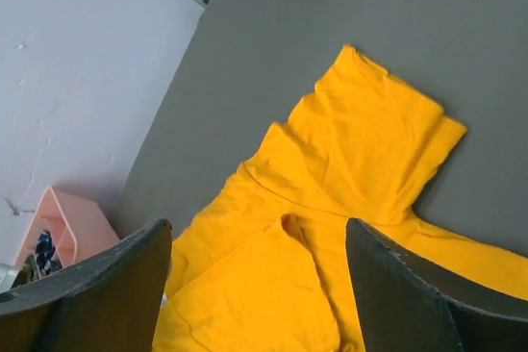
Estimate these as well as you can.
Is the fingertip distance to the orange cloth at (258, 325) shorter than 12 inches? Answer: yes
